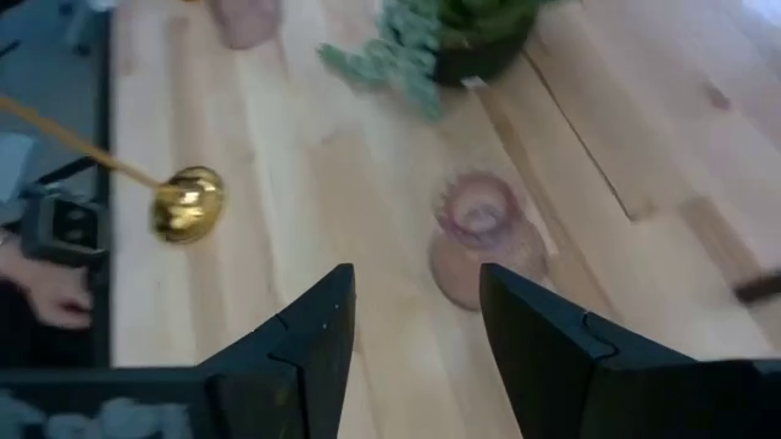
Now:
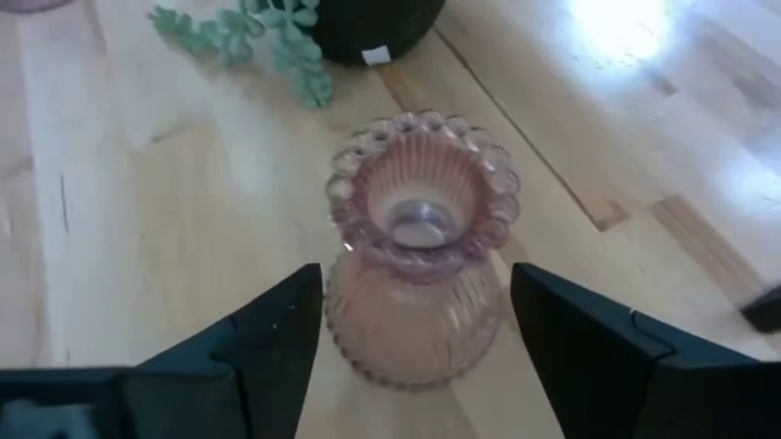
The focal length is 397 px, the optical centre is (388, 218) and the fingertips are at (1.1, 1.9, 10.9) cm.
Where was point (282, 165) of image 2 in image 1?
[406, 162]
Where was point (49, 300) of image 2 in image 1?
[272, 244]
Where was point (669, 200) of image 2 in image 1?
[696, 201]
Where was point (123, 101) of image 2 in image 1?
[303, 114]
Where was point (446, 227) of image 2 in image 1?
[494, 222]
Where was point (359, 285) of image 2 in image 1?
[449, 249]
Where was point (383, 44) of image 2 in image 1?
[479, 77]
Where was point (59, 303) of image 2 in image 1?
[277, 245]
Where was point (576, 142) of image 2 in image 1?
[627, 149]
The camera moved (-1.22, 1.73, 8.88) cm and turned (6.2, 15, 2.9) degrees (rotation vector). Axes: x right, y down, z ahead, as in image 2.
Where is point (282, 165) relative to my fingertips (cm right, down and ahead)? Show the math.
Match in image 1: (406, 162)
Lens distortion: small
Corrected for the turn = (406, 162) rotated by (-6.2, -15, -2.9) degrees = (299, 207)
Shift in y = 207 - 165 = 42 px
Pixels from centre = 207 - 218 = -11 px
Depth = (focal length * move down - pixels from centre * move ahead) / shift = (397 * 1.73 - (-11) * 8.88) / 42 = (686.81 - (-97.68)) / 42 = 784.49 / 42 = 18.7 cm
Right of the camera = (x - centre x) * depth / focal length = (282 - 388) * 18.7 / 397 = -5.0 cm
Down from the camera = (y - centre y) * depth / focal length = (165 - 218) * 18.7 / 397 = -2.5 cm
Offset = (right, down, depth) - fingertips = (-5.0, -2.5, 18.7) - (1.1, 1.9, 10.9) = (-6.1, -4.4, 7.8) cm
Between the fingers? no
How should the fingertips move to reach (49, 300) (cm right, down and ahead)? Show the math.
Match in image 1: (272, 244)
Lens distortion: small
Corrected for the turn = (272, 244) rotated by (-6.2, -15, -2.9) degrees = (147, 303)
Shift in x = 147 - 49 = 98 px
Pixels from centre = 147 - 388 = -241 px
Depth = (focal length * move right - pixels from centre * move ahead) / shift = (397 * (-1.22) - (-241) * 8.88) / 98 = (-484.34 - (-2140.08)) / 98 = 1655.74 / 98 = 16.9 cm
Right of the camera ~ -14.7 cm
Down from the camera ~ 3.5 cm
Offset = (right, down, depth) - fingertips = (-14.7, 3.5, 16.9) - (1.1, 1.9, 10.9) = (-15.8, 1.6, 6.0) cm
Between the fingers? no
